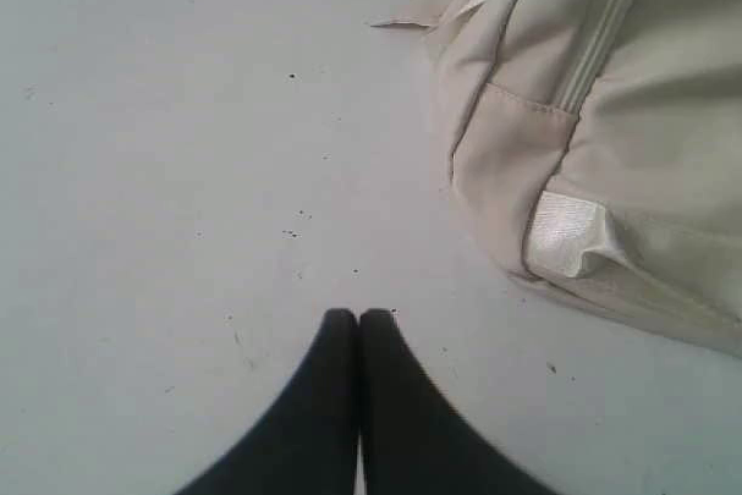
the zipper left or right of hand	right
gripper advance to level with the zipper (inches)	5.7
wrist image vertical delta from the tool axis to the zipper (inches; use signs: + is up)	1.4
